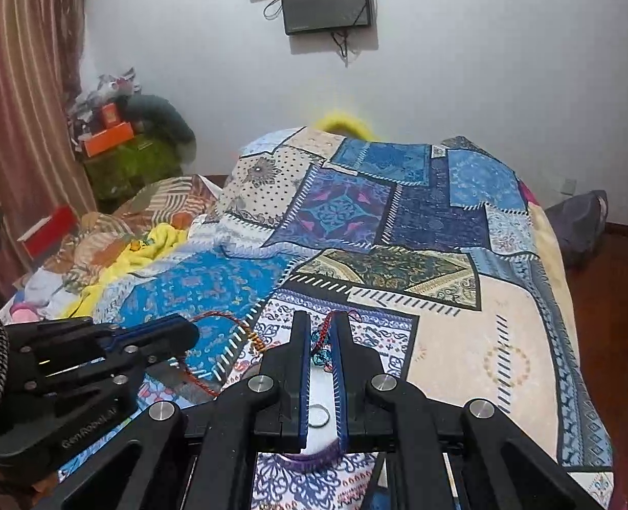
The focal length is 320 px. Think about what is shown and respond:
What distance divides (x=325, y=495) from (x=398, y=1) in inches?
61.68

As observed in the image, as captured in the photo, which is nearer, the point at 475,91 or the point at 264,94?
the point at 475,91

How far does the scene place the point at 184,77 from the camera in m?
1.508

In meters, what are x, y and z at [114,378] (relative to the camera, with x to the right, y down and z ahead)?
(-0.092, 0.058, 0.117)

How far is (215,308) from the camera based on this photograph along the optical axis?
0.392 m

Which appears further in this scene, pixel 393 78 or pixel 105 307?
pixel 393 78

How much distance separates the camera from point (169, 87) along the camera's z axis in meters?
1.569

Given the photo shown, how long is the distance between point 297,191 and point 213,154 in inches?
51.50

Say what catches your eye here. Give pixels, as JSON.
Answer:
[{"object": "purple bracelet", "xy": [314, 461]}, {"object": "small ring", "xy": [318, 420]}]

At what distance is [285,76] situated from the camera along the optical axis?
4.542ft

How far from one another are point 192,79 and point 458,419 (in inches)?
75.66

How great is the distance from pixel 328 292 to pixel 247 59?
1482 mm

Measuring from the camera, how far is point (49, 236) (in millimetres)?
951

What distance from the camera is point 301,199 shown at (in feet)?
2.252

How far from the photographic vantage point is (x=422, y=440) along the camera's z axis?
5.9cm

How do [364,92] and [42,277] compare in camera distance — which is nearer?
[42,277]

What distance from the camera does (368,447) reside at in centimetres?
6.8

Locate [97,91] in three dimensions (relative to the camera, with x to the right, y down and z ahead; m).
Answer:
(-1.306, -0.970, 1.376)
